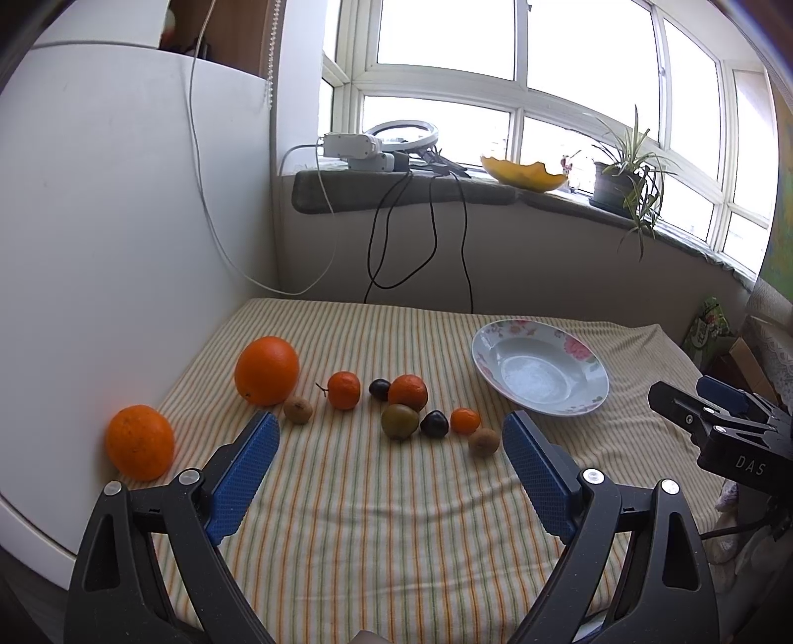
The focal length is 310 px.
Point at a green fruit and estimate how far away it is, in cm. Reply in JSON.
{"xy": [400, 421], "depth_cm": 25.6}
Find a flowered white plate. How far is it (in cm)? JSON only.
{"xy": [533, 363], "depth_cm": 35.6}
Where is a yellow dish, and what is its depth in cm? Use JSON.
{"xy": [530, 177], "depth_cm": 47.7}
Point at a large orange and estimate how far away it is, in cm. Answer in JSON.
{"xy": [268, 365], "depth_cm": 26.8}
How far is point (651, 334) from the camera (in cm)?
42.1
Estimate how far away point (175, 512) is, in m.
0.050
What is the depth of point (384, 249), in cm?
55.6
